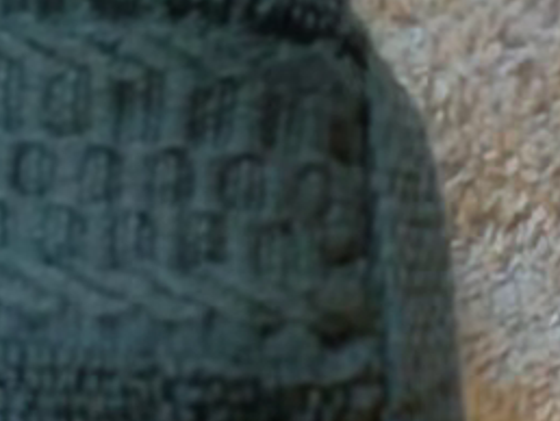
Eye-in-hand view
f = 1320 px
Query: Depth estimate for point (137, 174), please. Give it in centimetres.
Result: 13.3 centimetres
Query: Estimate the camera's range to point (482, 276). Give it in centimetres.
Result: 16.6 centimetres
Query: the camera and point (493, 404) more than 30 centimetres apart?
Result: no
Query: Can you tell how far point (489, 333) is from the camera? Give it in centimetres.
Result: 16.8 centimetres
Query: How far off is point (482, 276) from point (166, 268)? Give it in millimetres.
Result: 50 millimetres
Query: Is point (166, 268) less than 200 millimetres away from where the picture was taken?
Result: yes
